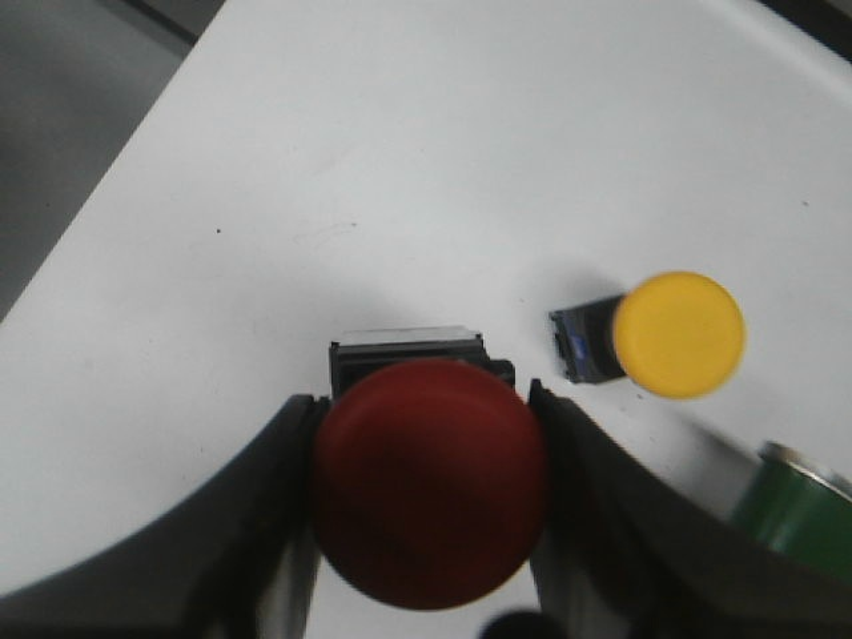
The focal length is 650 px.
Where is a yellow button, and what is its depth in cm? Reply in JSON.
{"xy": [679, 329], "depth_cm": 18.8}
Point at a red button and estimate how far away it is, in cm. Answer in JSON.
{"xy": [430, 478], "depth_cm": 10.1}
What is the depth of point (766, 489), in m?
0.200
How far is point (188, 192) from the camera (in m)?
0.253
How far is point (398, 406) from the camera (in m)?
0.102
